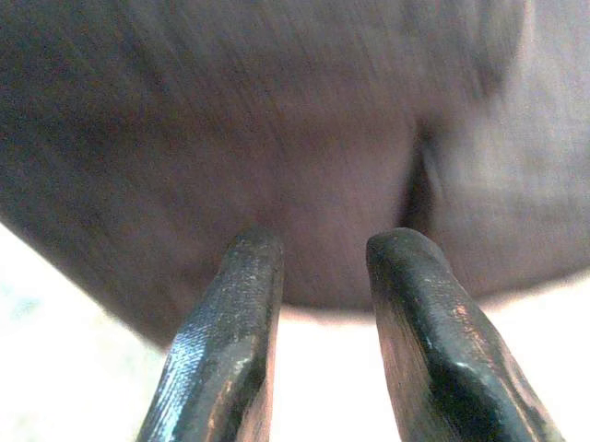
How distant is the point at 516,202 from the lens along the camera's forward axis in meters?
0.208

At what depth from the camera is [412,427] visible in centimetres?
6.6

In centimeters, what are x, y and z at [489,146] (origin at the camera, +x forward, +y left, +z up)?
(19.4, -10.1, 3.7)

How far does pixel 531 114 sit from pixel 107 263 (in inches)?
9.62

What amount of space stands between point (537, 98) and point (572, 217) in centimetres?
8.2

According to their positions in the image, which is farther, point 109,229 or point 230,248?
point 109,229

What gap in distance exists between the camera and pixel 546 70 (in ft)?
0.645

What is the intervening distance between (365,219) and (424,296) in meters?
0.163

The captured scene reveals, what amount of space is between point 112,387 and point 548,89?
1.968 ft

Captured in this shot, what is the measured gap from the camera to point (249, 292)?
65mm

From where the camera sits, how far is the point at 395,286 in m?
0.072

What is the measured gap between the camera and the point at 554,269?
0.256 meters

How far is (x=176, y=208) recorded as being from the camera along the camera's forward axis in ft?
0.604

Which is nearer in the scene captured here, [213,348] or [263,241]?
[213,348]

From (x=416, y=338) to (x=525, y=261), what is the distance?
0.746ft

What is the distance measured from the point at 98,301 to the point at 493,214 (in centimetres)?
25.4

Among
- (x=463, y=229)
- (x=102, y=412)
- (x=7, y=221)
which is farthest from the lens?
(x=102, y=412)

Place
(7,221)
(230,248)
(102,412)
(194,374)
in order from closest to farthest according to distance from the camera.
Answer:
(194,374)
(230,248)
(7,221)
(102,412)

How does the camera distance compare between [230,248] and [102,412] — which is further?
[102,412]

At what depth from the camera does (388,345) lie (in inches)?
3.16

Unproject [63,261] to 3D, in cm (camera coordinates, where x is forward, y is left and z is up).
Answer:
(20.4, 12.9, -2.5)

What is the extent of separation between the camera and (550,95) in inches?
7.68

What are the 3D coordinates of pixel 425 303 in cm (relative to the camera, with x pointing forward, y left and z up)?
(6.3, -2.2, -1.5)
